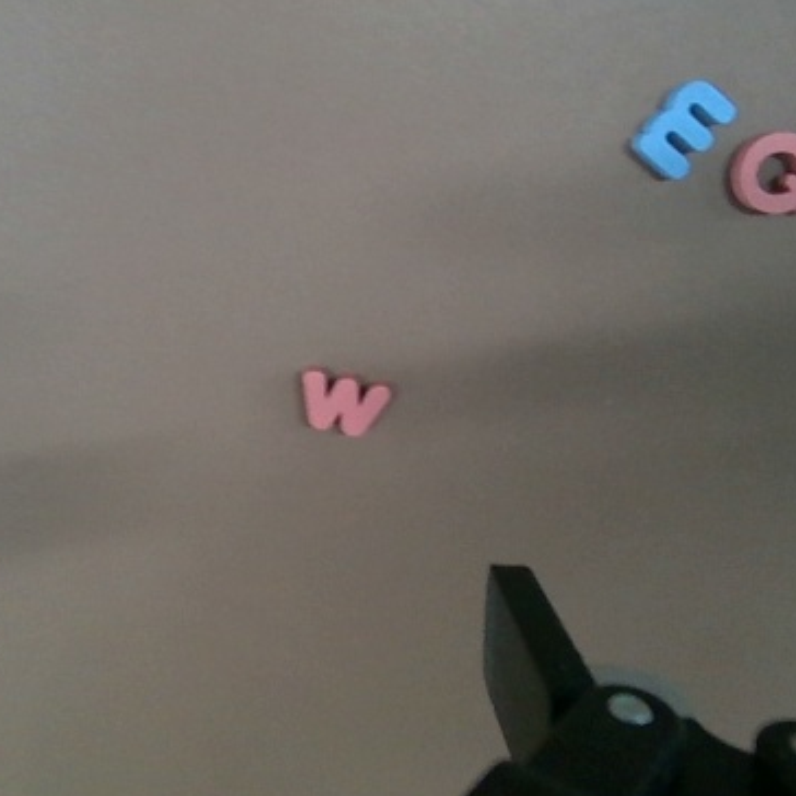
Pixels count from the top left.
the blue letter @ (674,132) how wide
[millimeters] A rough figure will do.
Answer: Close to 25 mm.
What is the length of the blue letter @ (674,132) at its widest or tallest, whichever is longer? [millimeters] A rough figure will do.
Answer: Approximately 39 mm.
How far off is the blue letter @ (674,132) from whoever took this picture? [millimeters] A rough figure will do.
Answer: That's 335 mm.
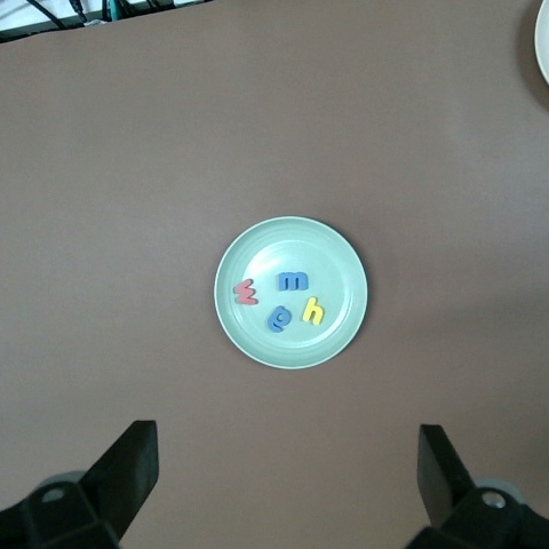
the round pale mint-green plate how wide
[millimeters] A rough figure will do.
Answer: Close to 199 mm.
How far off is the round pale mint-green plate from whoever took this picture? [millimeters] A rough figure will do.
Answer: That's 599 mm.
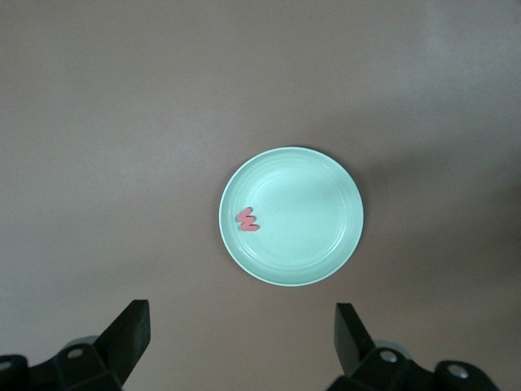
How far off is the round pale mint-green plate from whoever took this picture? [millimeters] A rough figure will do.
Answer: That's 454 mm.
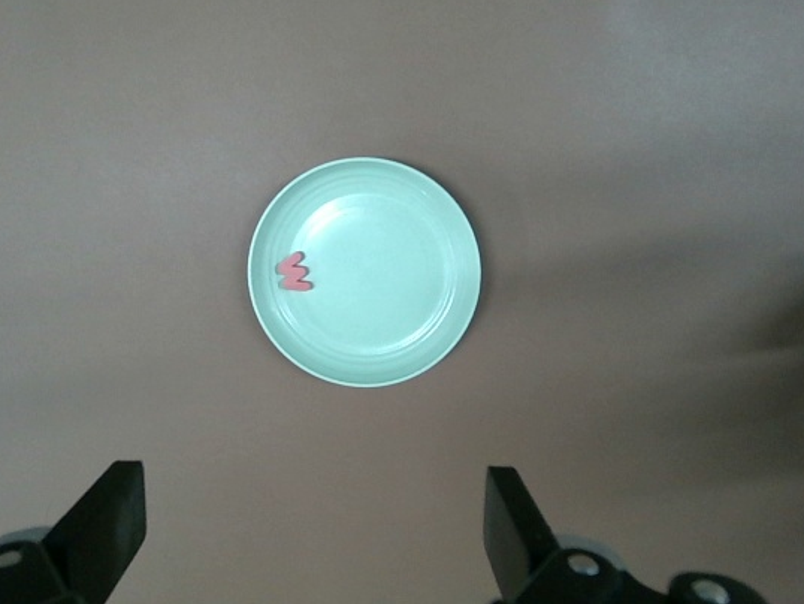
How far off is the round pale mint-green plate from whoever took this picture? [millimeters] A rough figure will do.
Answer: That's 517 mm.
